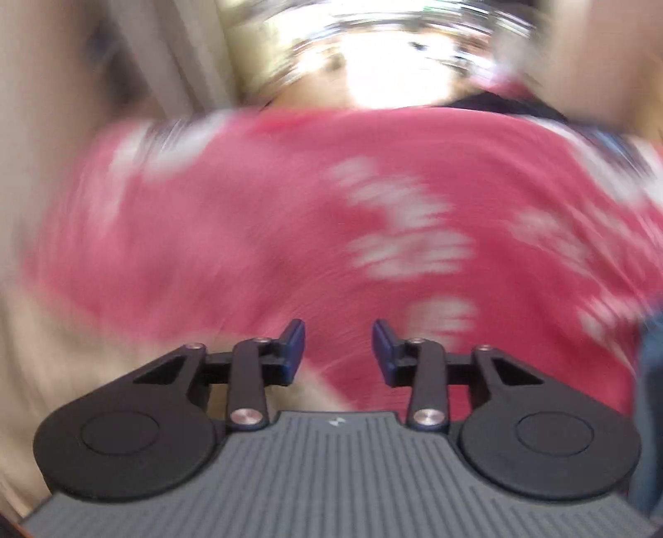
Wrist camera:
<question>Pixel (563,241) is how far from the camera?</question>
<answer>Approximately 0.216 m</answer>
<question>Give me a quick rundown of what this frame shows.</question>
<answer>A two-fingered gripper with black discs at its base is pointing at a big piece of reddish-pink fabric with pale markings. There's beige cloth at the lower left and a bright, cluttered area at the top. Most of the scene beyond the gripper is motion-blurred.</answer>
<question>Determine the distance from the bedspread at (290,214) to pixel (563,241).</question>
<answer>Approximately 0.250 m</answer>
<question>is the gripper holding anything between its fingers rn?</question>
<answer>No, nothing's between them.</answer>
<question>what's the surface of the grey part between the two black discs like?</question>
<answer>It's ribbed, with fine parallel grooves running along it.</answer>
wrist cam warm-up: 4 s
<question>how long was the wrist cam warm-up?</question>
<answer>The wrist cam warm-up was 4 s.</answer>
<question>For this image, determine the depth of the bedspread at (290,214).</question>
<answer>Approximately 0.281 m</answer>
<question>Between pixel (269,458) and pixel (398,192), which is nearer the lens?</question>
<answer>Pixel (269,458)</answer>
